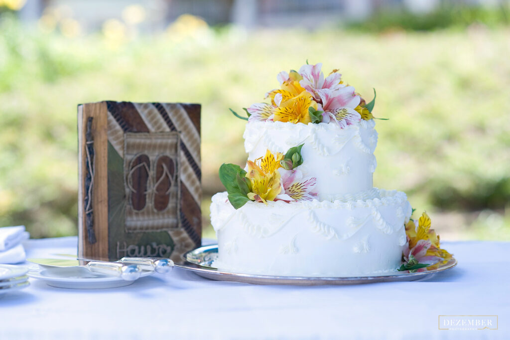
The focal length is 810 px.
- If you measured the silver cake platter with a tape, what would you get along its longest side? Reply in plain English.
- close to 346 mm
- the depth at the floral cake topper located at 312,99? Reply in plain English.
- Its depth is about 1085 mm.
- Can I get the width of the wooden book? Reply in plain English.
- My estimate is 179 mm.
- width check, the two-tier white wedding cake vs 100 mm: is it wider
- yes
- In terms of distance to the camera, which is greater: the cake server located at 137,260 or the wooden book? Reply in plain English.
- It's the wooden book.
